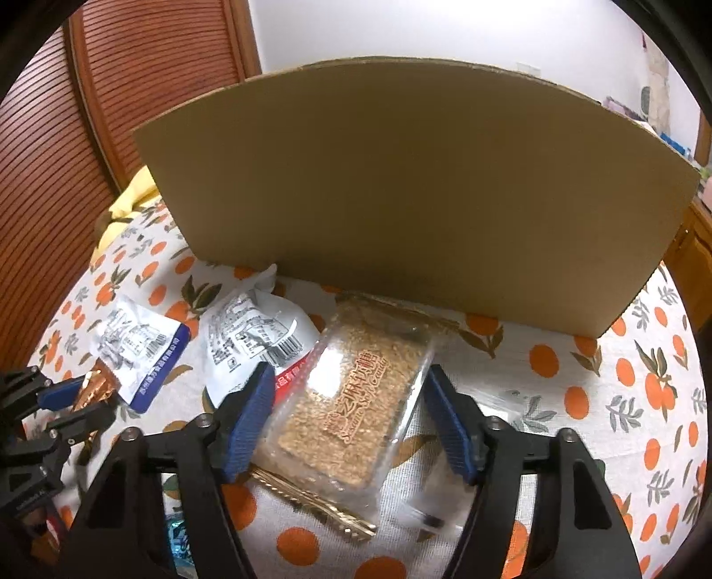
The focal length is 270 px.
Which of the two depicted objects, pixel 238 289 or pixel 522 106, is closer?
pixel 522 106

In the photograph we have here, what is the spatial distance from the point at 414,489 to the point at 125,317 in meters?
0.206

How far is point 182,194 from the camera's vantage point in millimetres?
142

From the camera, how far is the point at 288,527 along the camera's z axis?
83 mm

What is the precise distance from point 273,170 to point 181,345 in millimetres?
120

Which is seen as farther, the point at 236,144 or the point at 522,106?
the point at 236,144

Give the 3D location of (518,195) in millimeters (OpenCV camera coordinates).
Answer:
(61, -36, 80)

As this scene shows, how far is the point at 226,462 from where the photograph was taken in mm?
60

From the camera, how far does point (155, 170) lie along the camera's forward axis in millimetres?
131

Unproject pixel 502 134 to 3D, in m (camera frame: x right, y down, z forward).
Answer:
(0.049, -0.051, 0.066)

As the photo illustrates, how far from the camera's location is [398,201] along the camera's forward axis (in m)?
0.103

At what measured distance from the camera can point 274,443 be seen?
9.5 cm

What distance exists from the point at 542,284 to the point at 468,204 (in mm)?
57

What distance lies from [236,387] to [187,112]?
0.440 ft

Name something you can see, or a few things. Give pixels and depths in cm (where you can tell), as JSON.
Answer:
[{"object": "tall cardboard box", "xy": [414, 192], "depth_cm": 9.7}, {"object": "gold wrapper", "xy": [321, 508], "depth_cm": 8.2}, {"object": "small clear packet", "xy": [445, 499]}]

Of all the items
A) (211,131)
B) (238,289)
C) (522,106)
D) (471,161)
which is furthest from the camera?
(238,289)

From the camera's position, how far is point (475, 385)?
117 mm

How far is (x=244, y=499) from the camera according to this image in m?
0.091
